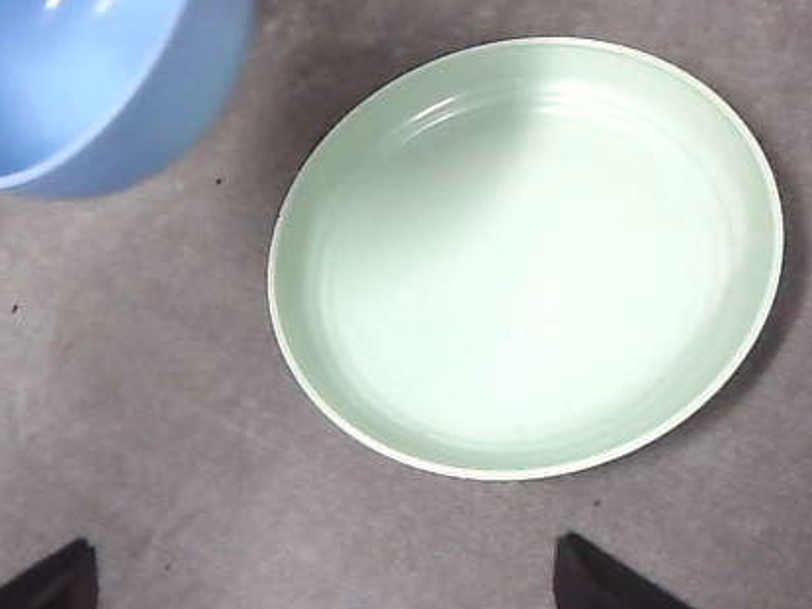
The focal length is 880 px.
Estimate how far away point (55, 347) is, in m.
0.429
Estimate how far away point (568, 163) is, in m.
0.382
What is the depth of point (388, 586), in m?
0.335
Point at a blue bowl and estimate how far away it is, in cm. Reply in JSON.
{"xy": [71, 63], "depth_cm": 34.8}
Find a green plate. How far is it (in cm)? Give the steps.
Position in the image: (529, 249)
Edges: (270, 259), (779, 259)
Apparent span = 779 − 270 = 509 px
Physical span ≈ 19.8 cm
Depth = focal length × physical span ÷ apparent span = 880 × 19.8 ÷ 509 = 34.2 cm
